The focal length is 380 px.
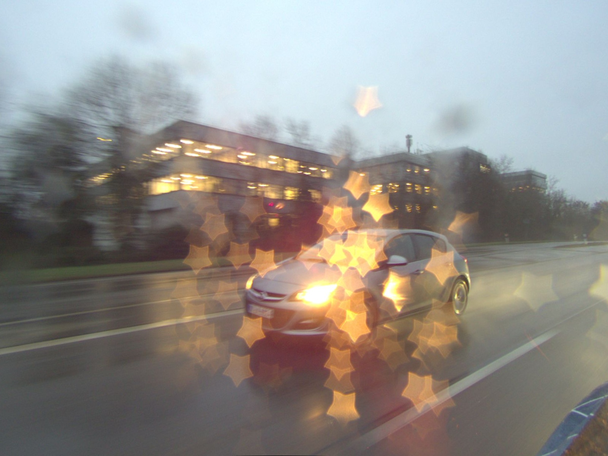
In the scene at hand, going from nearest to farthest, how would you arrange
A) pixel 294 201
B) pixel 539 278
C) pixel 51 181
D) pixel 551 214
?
pixel 539 278, pixel 51 181, pixel 294 201, pixel 551 214

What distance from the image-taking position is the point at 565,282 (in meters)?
10.7

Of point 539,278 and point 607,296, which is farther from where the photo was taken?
point 539,278

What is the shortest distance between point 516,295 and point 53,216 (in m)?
20.6

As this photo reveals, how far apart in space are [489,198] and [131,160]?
3762cm

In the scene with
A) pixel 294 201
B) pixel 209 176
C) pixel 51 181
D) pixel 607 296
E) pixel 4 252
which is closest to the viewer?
pixel 607 296

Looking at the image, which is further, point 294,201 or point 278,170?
point 294,201

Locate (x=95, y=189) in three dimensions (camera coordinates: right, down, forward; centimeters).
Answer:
(-1013, -178, 1776)

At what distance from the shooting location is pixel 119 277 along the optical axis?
1103cm

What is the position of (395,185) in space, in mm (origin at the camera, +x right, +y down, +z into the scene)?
(7683, -3492, 32407)

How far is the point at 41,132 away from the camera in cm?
1533

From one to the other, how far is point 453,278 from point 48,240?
55.6 feet

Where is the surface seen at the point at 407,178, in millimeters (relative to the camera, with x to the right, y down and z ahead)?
(9098, -4170, 33880)

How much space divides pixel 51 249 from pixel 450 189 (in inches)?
1396

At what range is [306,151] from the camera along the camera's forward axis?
94.7 feet

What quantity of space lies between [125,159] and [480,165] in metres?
39.7

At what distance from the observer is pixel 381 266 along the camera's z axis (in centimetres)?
519

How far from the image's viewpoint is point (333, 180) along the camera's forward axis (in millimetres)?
27766

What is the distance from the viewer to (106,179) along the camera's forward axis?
2081cm

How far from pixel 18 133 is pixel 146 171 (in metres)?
6.18

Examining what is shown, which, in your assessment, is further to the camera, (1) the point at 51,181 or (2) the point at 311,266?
(1) the point at 51,181

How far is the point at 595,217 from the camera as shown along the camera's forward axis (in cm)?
4276

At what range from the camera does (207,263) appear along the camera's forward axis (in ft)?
48.1
